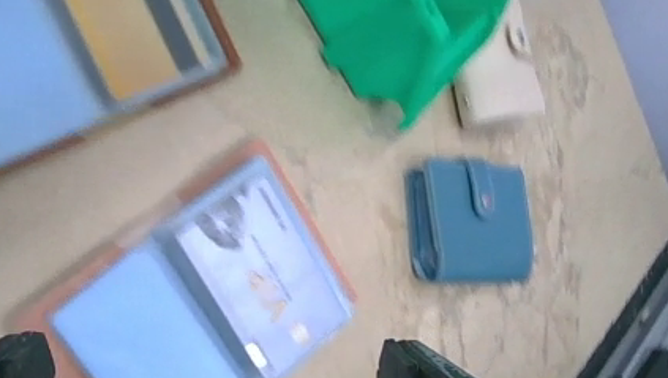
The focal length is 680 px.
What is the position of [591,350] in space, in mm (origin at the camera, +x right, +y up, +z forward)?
(202, -129, 558)

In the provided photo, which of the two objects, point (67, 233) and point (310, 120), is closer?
point (67, 233)

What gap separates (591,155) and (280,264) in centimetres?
38.2

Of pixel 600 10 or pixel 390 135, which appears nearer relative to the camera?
pixel 390 135

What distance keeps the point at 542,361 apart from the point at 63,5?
1.327 feet

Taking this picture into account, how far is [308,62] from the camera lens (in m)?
0.399

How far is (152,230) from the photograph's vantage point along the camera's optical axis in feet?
0.994

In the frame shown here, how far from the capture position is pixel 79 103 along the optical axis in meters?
0.281

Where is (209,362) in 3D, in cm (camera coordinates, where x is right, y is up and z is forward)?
(-5.7, -7.9, 30.0)

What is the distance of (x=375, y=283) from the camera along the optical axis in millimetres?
403

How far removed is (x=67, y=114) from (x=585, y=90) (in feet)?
1.582

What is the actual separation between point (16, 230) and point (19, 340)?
15.6 centimetres

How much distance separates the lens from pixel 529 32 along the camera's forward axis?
58.0 centimetres

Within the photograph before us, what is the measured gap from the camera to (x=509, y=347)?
484mm

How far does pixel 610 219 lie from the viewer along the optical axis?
2.031 feet

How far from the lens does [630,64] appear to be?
2.370 feet

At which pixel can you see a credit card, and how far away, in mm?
[266,272], 322 mm

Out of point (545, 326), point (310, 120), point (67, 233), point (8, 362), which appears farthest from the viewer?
point (545, 326)
